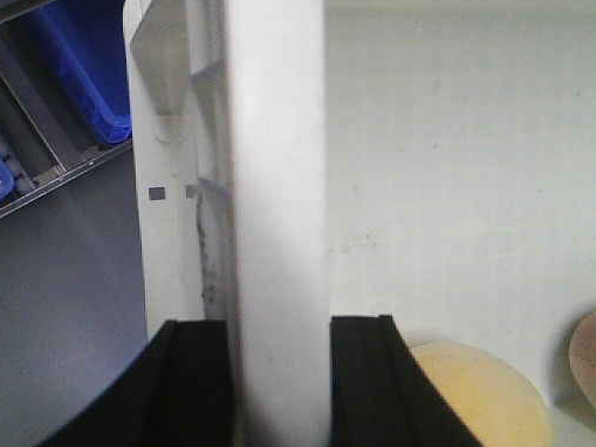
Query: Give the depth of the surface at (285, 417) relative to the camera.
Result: 8.7 centimetres
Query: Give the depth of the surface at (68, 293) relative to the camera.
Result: 112.4 centimetres
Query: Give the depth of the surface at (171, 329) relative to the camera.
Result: 10.3 centimetres
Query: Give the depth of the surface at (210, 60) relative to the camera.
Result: 10.0 centimetres
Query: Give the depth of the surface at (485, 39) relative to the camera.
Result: 34.4 centimetres
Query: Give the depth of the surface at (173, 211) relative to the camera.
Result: 22.7 centimetres
